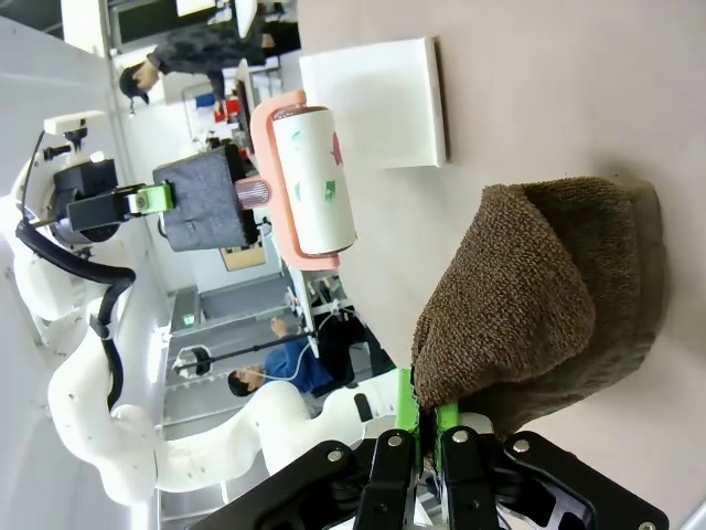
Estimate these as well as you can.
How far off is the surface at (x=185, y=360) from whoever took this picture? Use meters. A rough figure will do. 2.13m
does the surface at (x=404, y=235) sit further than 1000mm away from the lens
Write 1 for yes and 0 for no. 0
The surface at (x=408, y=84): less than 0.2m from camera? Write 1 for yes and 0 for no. 0
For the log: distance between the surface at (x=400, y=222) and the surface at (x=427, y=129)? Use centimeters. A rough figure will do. 16cm
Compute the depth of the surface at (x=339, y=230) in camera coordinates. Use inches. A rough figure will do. 11in
